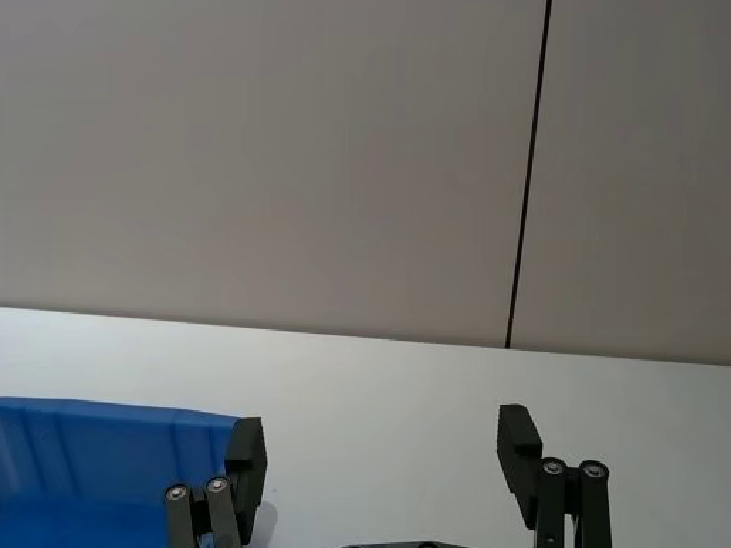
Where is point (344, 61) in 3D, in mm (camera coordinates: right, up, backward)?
(-17, 172, -457)

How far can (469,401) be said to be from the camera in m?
0.456

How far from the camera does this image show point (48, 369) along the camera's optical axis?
49.1 centimetres

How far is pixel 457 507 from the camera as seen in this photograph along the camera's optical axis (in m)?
0.355

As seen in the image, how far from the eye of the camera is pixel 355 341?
54.3 centimetres

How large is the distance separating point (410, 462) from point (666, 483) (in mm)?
173

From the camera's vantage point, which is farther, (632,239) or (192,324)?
(192,324)

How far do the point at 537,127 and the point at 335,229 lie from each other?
0.195 metres

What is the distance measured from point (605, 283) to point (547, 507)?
40.6 cm

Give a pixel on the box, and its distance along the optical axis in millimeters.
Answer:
[70,440], 333 millimeters

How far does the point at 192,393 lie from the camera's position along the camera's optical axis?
0.463 m

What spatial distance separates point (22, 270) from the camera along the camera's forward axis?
23.06 inches

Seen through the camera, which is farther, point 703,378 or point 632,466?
point 703,378

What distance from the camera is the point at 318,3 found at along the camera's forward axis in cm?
44.2

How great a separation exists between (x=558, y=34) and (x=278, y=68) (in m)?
0.222

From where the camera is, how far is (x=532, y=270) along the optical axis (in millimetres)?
508

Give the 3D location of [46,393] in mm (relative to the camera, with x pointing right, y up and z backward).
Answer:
(-266, -100, -460)

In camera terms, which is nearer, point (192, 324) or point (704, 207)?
point (704, 207)
